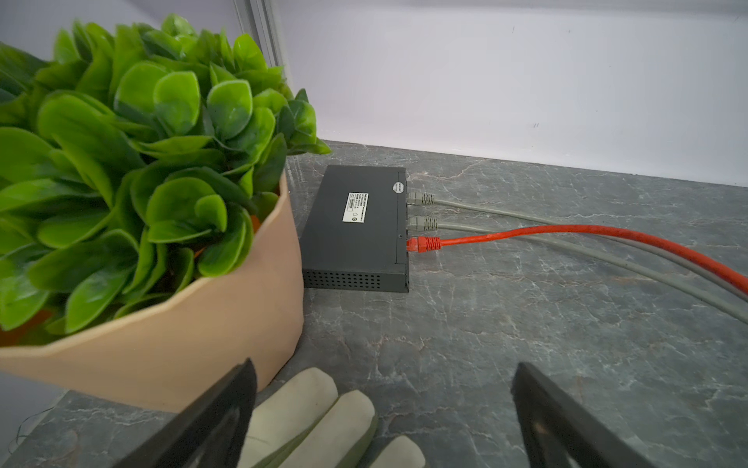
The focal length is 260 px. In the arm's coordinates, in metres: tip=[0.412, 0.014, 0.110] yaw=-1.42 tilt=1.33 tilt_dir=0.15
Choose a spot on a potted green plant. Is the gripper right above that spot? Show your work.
Potted green plant: at (152, 130)
Going straight down, the gripper lands at: (377, 454)
Offset right in the image ~ -0.076 m
Offset up in the image ~ 0.051 m
Image right, in the arm's axes = (cos(yaw), sin(yaw)) = (cos(-1.42), sin(-1.42)) = (0.150, -0.989)
Image up, in the arm's axes = (-sin(yaw), cos(yaw)) = (0.989, 0.150)
Move = offset right * image right + offset up * image up = -0.076 * (0.150, -0.989) + 0.051 * (0.989, 0.150) = (0.039, 0.083) m
Target = tip + move = (0.412, 0.014) + (0.039, 0.083) = (0.451, 0.097) m
Length of the move = sqrt(0.039**2 + 0.083**2) = 0.092 m
Lined up (within 0.02 m)? 0.092 >= 0.02, so no
